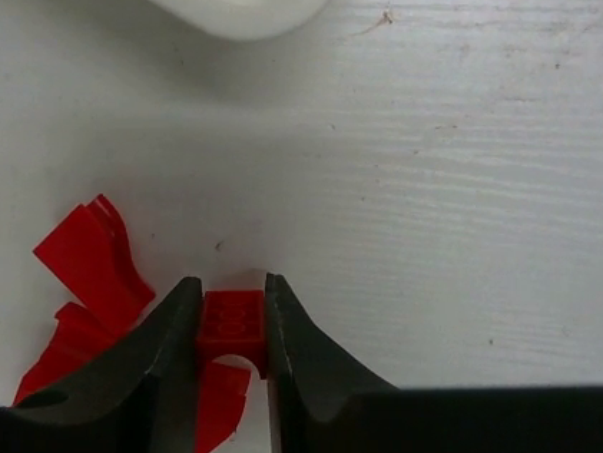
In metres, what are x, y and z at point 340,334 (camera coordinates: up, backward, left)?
(-0.030, -0.161, -0.011)

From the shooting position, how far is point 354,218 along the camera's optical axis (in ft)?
0.503

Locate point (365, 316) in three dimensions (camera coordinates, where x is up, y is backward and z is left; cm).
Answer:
(-2.5, -16.0, -1.8)

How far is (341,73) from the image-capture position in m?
0.144

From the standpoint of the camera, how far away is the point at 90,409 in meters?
0.065

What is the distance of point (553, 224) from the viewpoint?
6.02 inches

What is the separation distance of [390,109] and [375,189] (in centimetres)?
2.1

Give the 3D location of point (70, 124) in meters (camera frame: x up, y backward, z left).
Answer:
(0.028, -0.148, 0.062)

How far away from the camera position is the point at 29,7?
0.141m

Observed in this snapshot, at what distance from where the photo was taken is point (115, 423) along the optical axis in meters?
0.056

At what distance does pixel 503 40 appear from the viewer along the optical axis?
142mm

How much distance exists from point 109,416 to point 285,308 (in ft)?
0.193

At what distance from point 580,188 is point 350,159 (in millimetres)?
59

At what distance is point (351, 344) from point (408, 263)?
0.093 ft

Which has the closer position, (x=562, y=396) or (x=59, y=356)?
(x=562, y=396)

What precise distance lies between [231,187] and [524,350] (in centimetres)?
9.3

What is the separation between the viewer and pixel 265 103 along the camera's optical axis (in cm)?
14.6

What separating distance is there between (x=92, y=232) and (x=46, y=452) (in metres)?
0.106

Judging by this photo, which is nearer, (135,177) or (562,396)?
(562,396)

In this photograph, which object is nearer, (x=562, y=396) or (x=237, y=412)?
(x=562, y=396)

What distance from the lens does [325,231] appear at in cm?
15.4
